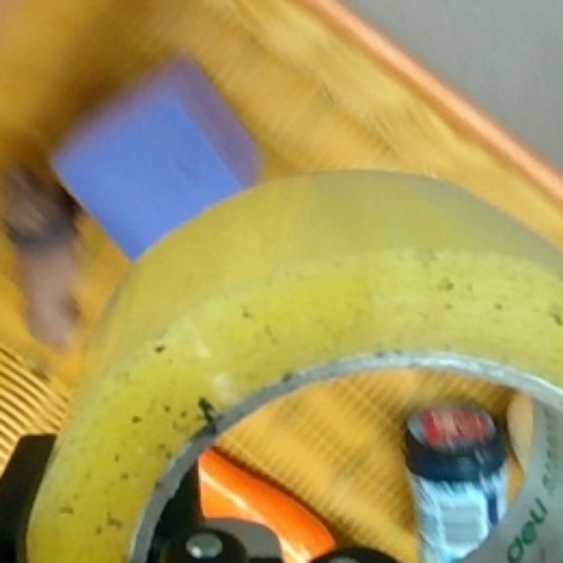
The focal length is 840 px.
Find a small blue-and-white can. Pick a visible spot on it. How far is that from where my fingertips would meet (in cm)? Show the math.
Where the fingertips would meet: at (105, 477), depth ≈ 16.4 cm
Small blue-and-white can: at (451, 486), depth ≈ 39.1 cm
Forward = object depth - fingertip depth = 39.1 - 16.4 = 22.7 cm
Right of the fingertips ≈ 14.8 cm
Down from the fingertips ≈ 8.7 cm
Distance = √(forward² + right² + down²) = √(22.7² + 14.8² + 8.7²) = 28.5 cm
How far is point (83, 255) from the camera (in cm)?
42.6
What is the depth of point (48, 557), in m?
0.122
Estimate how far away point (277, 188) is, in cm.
14.5
